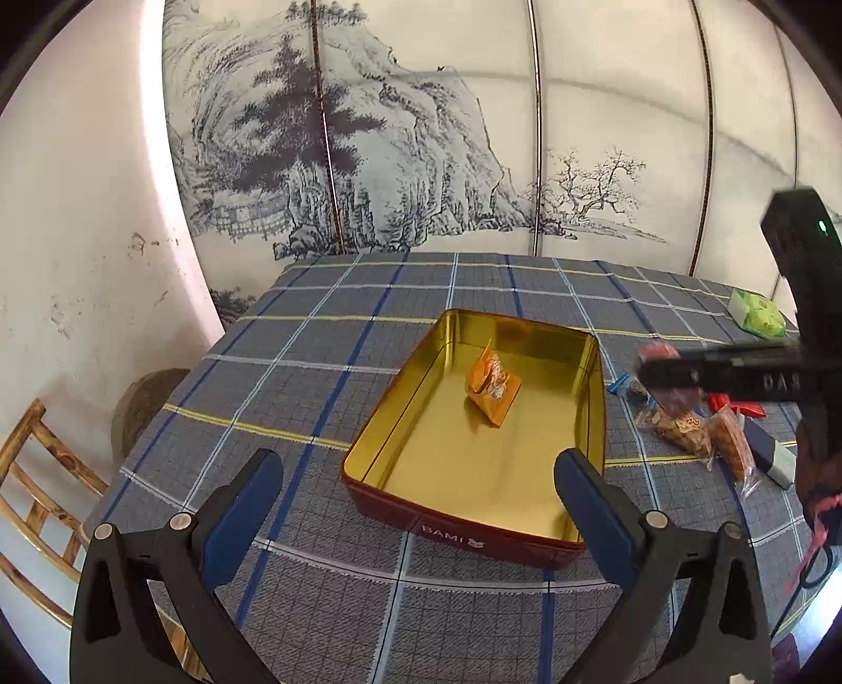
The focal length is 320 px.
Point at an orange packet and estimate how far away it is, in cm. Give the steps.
Location: (492, 388)
Endpoints: (472, 364), (510, 405)
Size in pixels = √((510 - 472)² + (405 - 364)²) = 56 px
Actual size ≈ 5.6 cm
Distance = focal length × actual size / size in pixels = 320 × 5.6 / 56 = 32.0 cm
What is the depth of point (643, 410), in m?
0.284
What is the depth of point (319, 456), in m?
0.275
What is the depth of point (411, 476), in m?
0.255
